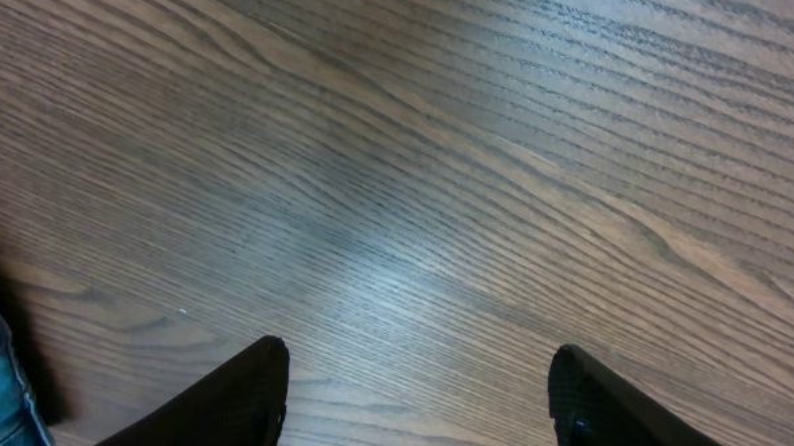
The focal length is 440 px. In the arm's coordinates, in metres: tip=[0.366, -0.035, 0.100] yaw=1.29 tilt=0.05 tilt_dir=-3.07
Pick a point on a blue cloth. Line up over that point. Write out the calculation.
Blue cloth: at (18, 426)
Going straight down, the gripper lands at: (424, 187)
Error right in the picture ≈ -0.212 m
Error up in the picture ≈ -0.130 m
Picture right, in the arm's axes = (cos(yaw), sin(yaw)) = (cos(1.29), sin(1.29)) = (0.277, 0.961)
Picture up, in the arm's axes = (-sin(yaw), cos(yaw)) = (-0.961, 0.277)
Move = error right × picture right + error up × picture up = -0.212 × (0.277, 0.961) + (-0.130) × (-0.961, 0.277) = (0.066, -0.240) m
Target = tip + move = (0.366, -0.035) + (0.066, -0.240) = (0.432, -0.275) m
Distance to move = √(0.066² + (-0.240)²) = 0.249 m
Lined up already (within 0.02 m)? 0.249 ≥ 0.02, so no
